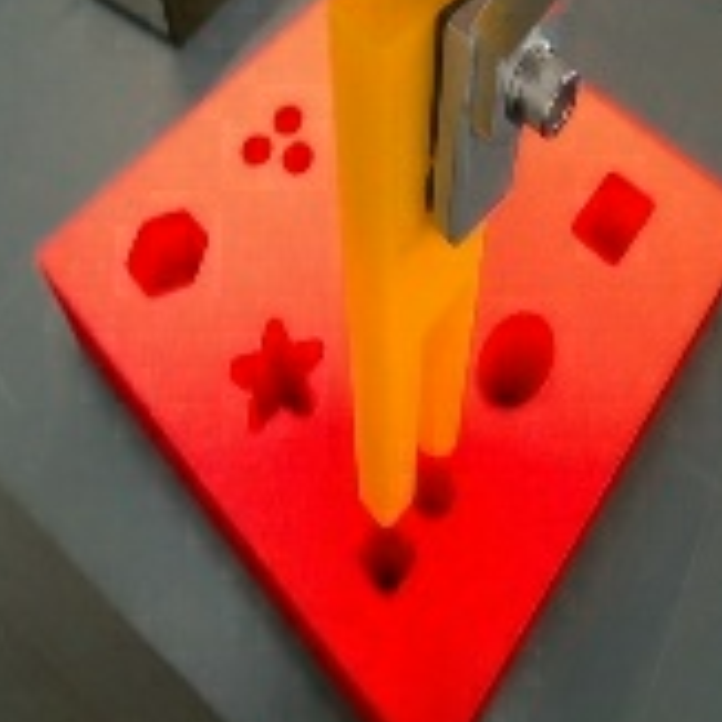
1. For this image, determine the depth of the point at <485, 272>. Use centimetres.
Its depth is about 29.1 centimetres.
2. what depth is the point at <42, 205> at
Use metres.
The depth is 0.384 metres.
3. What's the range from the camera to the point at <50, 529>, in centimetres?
About 30.8 centimetres from the camera.
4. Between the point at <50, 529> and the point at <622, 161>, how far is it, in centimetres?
My estimate is 28.4 centimetres.
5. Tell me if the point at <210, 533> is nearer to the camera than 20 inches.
yes
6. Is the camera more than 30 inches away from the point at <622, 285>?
no
